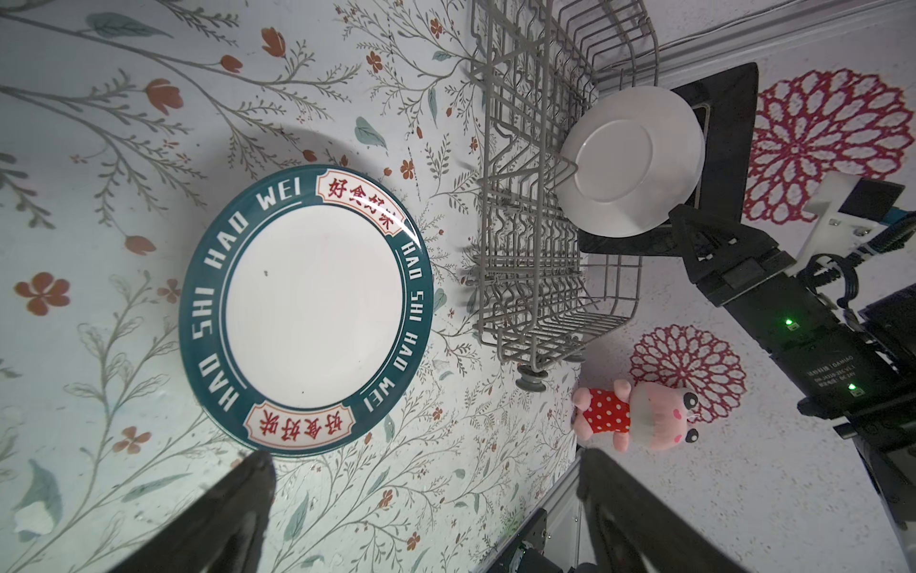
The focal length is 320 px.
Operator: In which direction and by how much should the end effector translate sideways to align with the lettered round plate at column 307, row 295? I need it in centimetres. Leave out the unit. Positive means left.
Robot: 8.7
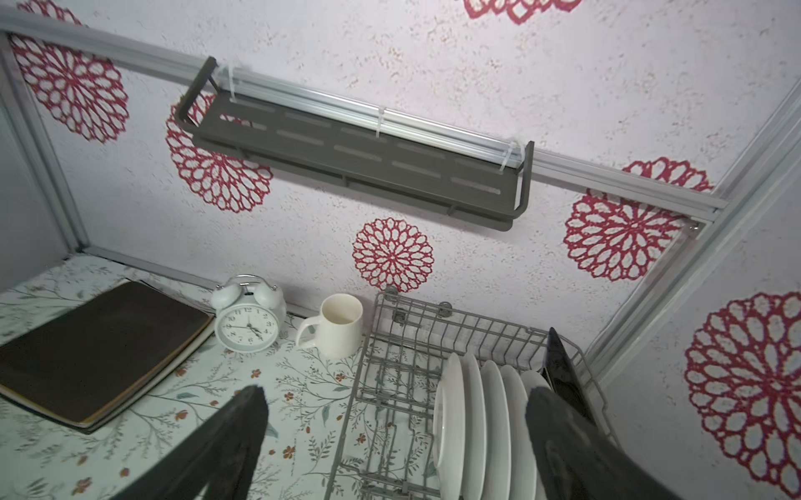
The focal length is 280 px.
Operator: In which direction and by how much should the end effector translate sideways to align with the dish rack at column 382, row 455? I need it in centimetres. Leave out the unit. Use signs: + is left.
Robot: 2.5
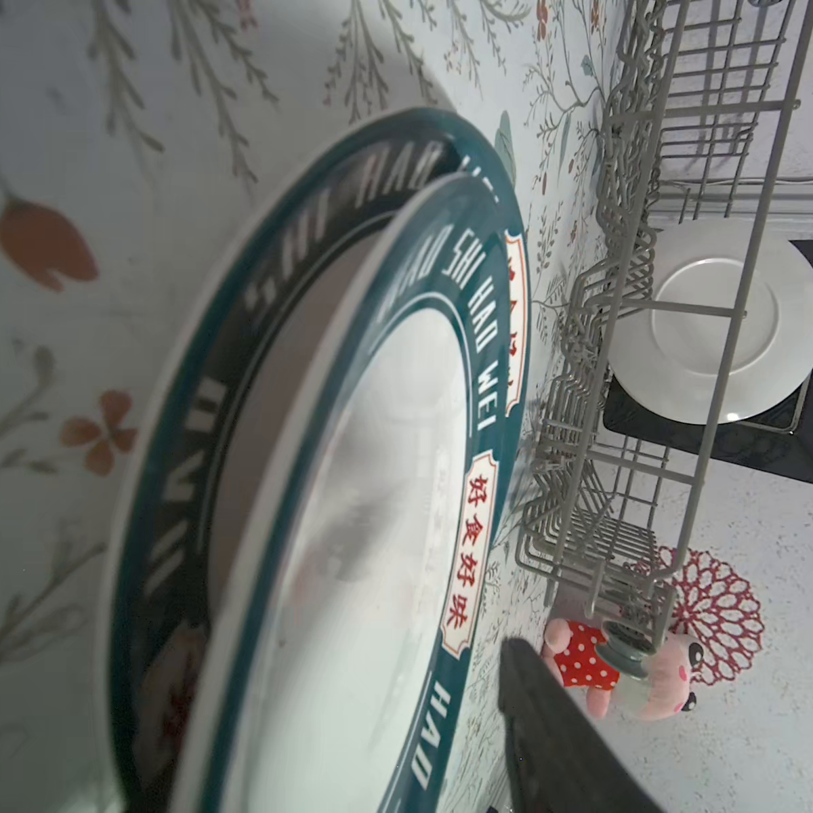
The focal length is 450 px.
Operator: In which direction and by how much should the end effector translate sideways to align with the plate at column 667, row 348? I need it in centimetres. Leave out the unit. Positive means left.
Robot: -24.2
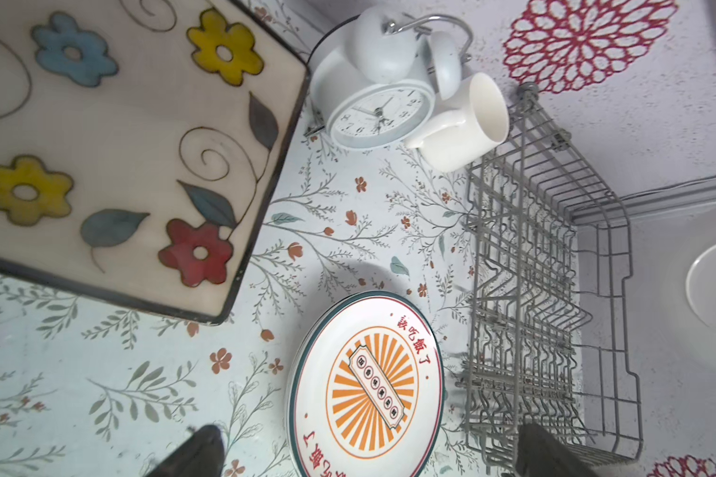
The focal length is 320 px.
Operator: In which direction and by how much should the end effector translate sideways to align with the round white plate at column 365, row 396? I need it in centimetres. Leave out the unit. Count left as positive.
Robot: 1.3
